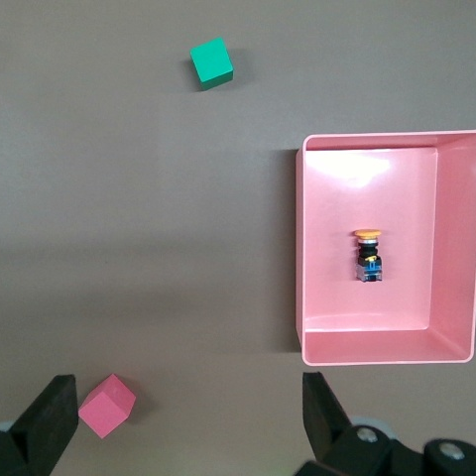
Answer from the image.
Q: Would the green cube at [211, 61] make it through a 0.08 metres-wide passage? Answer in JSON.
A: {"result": true}
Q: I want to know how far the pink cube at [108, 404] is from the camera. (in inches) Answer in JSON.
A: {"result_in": 23.6}
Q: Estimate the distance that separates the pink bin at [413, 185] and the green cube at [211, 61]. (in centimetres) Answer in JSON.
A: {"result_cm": 36.4}
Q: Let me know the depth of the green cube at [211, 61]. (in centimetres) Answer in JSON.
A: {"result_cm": 53.5}
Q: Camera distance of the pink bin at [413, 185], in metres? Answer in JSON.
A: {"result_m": 0.603}
